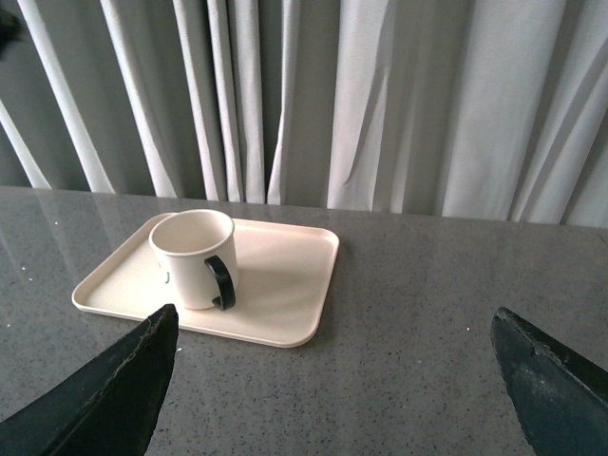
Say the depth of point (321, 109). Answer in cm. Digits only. 57.2
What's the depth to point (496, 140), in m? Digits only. 0.521
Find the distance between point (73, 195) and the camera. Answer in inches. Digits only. 28.2
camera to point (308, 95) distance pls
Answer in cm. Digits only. 55.7
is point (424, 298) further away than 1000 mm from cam No
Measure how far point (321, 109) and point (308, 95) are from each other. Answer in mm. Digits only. 30
